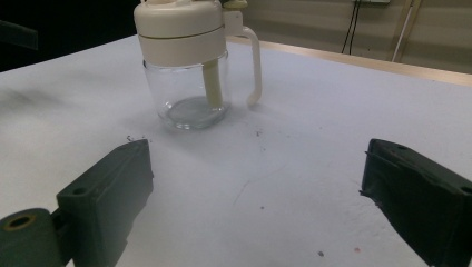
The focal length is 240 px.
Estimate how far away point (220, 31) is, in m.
0.212
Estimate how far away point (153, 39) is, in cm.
19.8
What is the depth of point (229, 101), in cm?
26.4
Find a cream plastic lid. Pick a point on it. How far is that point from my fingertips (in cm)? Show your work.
Where the fingertips would meet: pixel (254, 147), depth ≈ 11.2 cm
Cream plastic lid: pixel (167, 19), depth ≈ 18.7 cm
Forward = object depth - fingertip depth = 18.7 - 11.2 = 7.5 cm
Right of the fingertips ≈ -6.2 cm
Down from the fingertips ≈ -9.5 cm
Distance = sqrt(forward^2 + right^2 + down^2) = sqrt(7.5^2 + (-6.2)^2 + (-9.5)^2) = 13.6 cm
